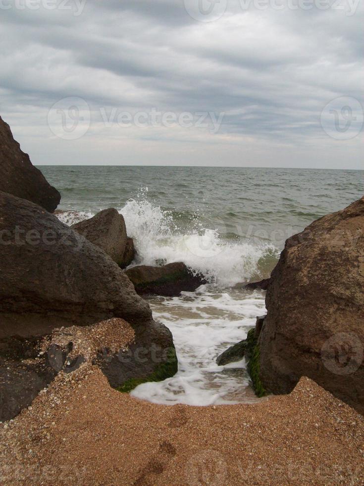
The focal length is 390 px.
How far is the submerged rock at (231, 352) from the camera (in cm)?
398.4
